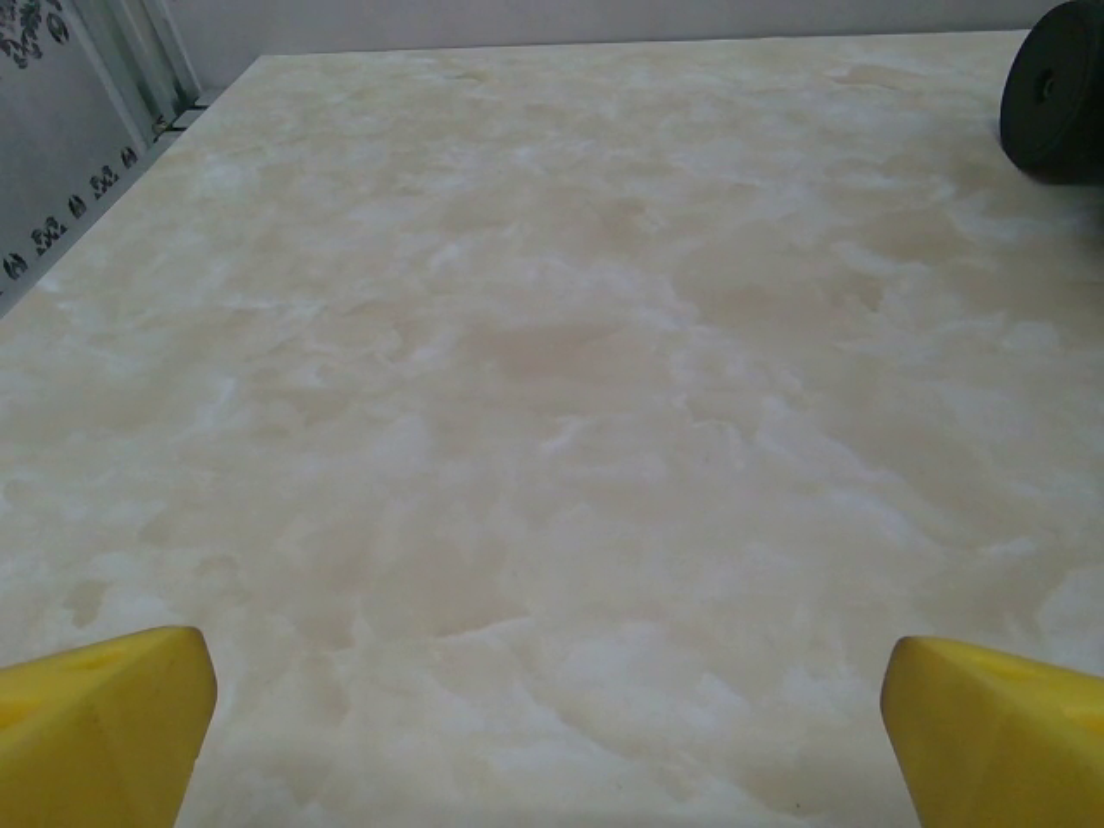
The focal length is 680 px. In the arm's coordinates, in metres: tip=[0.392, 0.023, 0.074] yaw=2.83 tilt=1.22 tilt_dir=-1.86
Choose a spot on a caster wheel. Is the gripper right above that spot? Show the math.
Caster wheel: at (1053, 107)
Going straight down, the gripper lands at: (558, 795)
Gap right in the picture ≈ 0.192 m
Gap up in the picture ≈ 0.226 m
Picture right, in the arm's axes = (cos(yaw), sin(yaw)) = (cos(2.83), sin(2.83)) = (-0.952, 0.307)
Picture up, in the arm's axes = (-sin(yaw), cos(yaw)) = (-0.307, -0.952)
Move = gap right · picture right + gap up · picture up = 0.192 · (-0.952, 0.307) + 0.226 · (-0.307, -0.952) = (-0.252, -0.156) m
Goal = tip + move = (0.392, 0.023) + (-0.252, -0.156) = (0.140, -0.133) m
Distance to move = √((-0.252)² + (-0.156)²) = 0.296 m
Lined up (within 0.02 m)? 0.296 ≥ 0.02, so no
